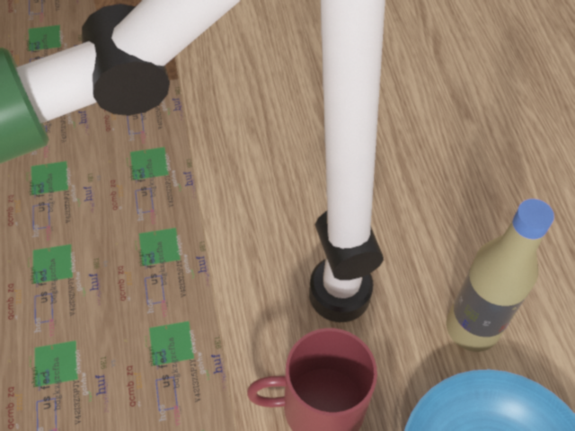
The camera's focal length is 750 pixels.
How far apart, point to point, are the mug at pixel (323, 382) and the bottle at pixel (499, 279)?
21.8 cm
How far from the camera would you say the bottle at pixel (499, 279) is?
68.3 cm
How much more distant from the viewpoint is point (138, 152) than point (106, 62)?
153.7 cm
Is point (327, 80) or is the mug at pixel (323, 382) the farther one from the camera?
the mug at pixel (323, 382)
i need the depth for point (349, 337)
70.5 cm
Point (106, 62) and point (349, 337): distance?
35.1 cm
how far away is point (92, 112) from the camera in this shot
210.4 cm
